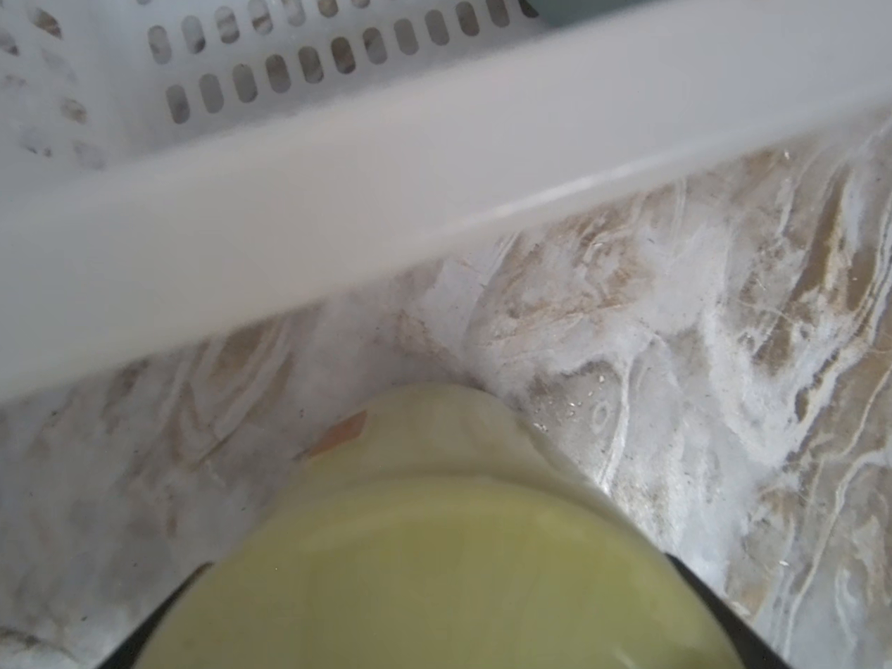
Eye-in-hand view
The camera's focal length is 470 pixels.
Question: Checking: how far is the white basket seen at (83, 11) from my camera right now? [cm]
Answer: 12.0 centimetres

Question: how far left or right do the fingers have to go to be in line with the white basket seen at (83, 11)
[cm]
Answer: 9.0 centimetres left

Question: In the end effector frame, what up/down move lines me up with the white basket seen at (83, 11)? [cm]
Answer: 9.8 centimetres up

